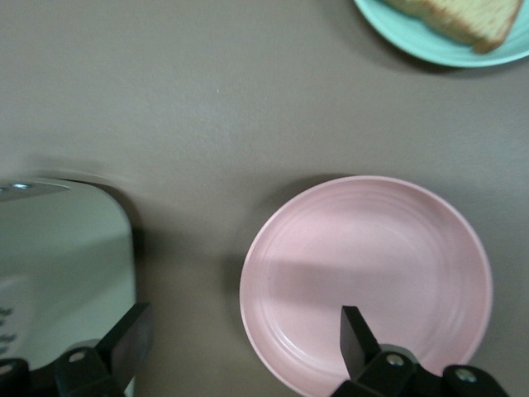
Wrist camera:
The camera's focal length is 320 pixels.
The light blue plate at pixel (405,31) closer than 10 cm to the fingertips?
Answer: nope
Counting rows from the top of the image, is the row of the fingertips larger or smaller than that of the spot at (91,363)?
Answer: smaller
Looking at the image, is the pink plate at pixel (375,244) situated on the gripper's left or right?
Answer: right
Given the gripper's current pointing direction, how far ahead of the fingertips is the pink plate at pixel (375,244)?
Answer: 11.2 cm
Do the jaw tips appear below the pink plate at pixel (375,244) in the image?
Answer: yep
